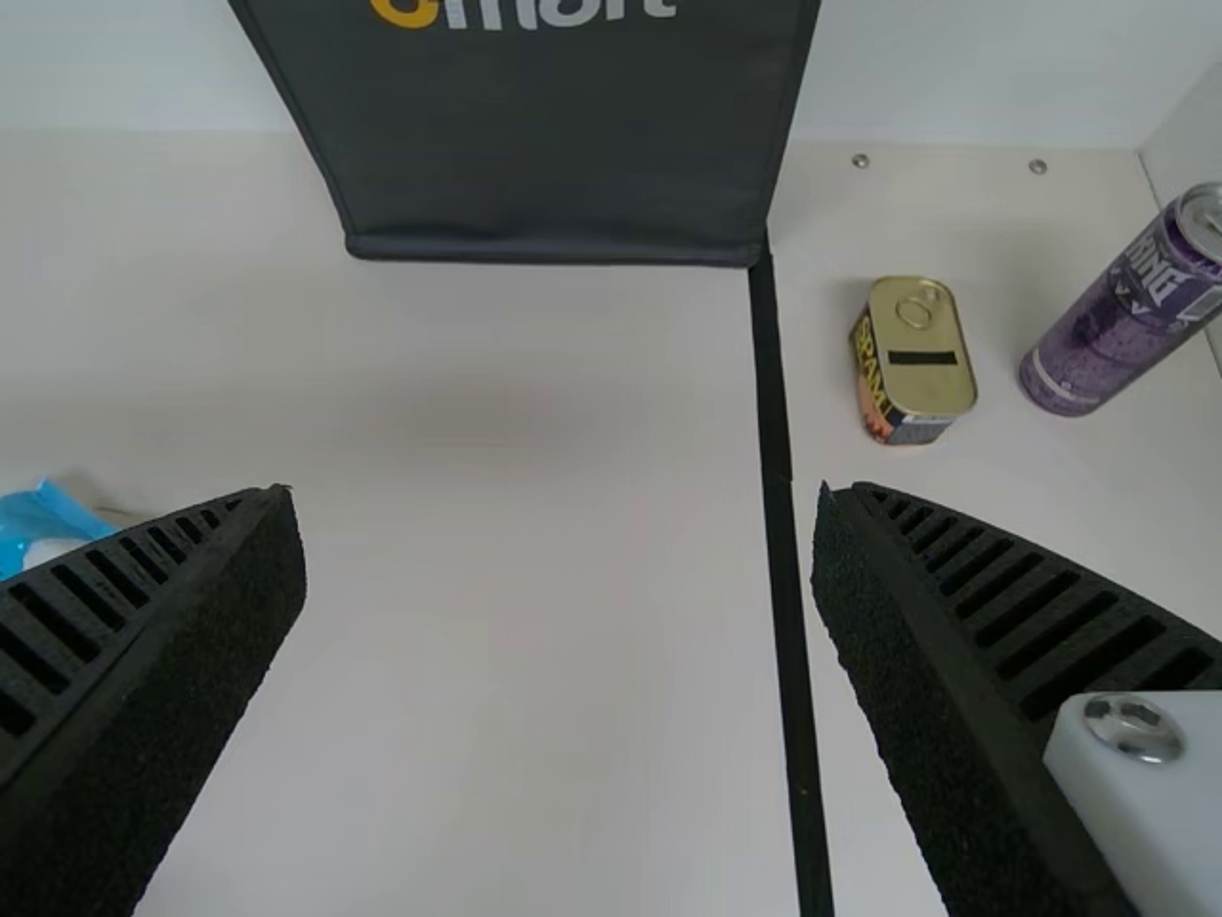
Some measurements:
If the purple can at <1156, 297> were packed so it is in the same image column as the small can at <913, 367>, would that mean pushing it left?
yes

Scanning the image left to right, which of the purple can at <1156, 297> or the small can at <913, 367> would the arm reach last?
the purple can

